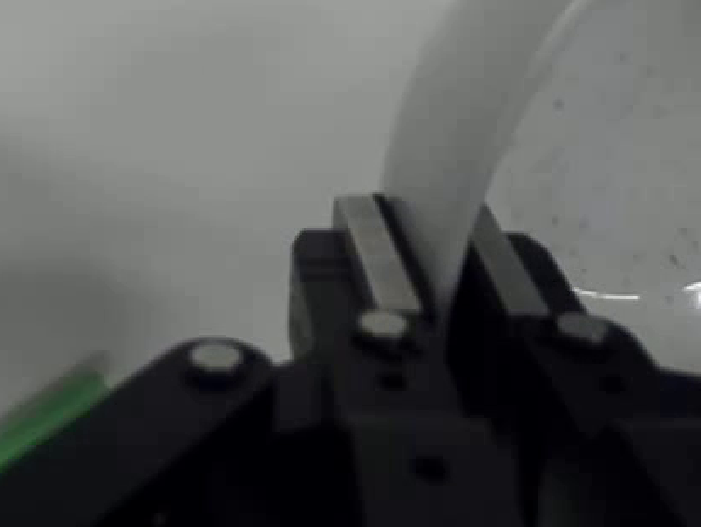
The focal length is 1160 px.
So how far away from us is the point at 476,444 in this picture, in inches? 4.2 in.
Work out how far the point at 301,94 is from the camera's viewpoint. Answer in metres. 0.316 m.
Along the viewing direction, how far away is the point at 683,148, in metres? 0.232 m.
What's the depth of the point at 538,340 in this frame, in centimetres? 13.3 cm.
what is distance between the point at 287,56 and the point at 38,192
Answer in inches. 3.1 in.
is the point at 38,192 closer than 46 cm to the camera Yes.
